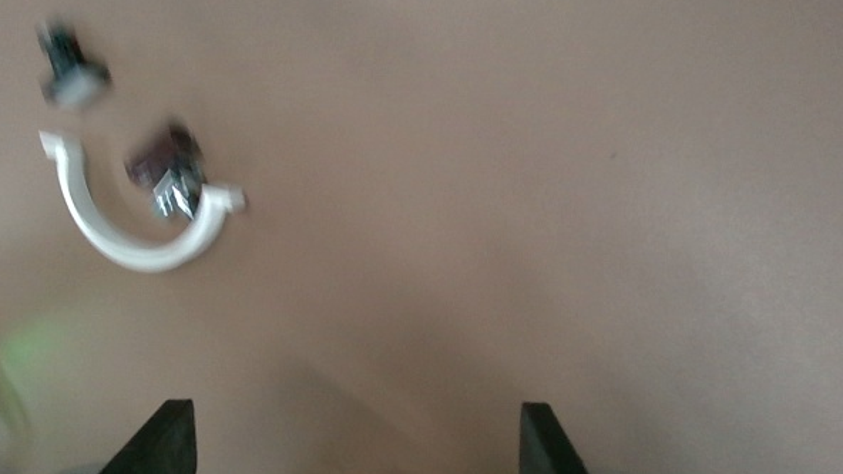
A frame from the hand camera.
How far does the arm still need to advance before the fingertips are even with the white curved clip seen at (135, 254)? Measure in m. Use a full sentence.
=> The fingertips would come level with the white curved clip seen at (135, 254) after a forward move of 0.351 metres.
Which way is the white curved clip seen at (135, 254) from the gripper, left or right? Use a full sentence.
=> With the gripper as reference, the white curved clip seen at (135, 254) sits to the left.
